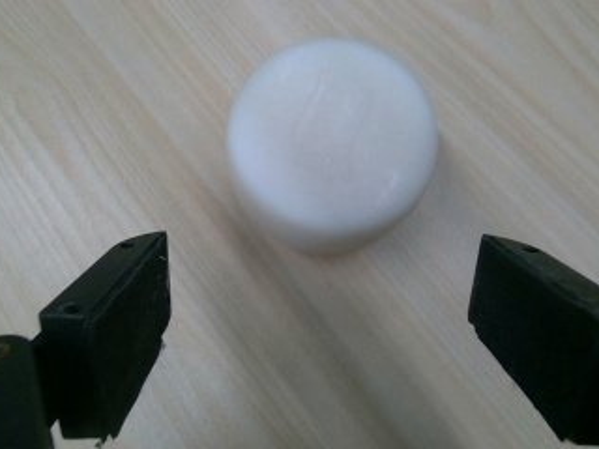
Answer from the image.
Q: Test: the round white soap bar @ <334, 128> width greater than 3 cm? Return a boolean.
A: true
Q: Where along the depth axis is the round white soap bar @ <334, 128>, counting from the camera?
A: 11.7 cm
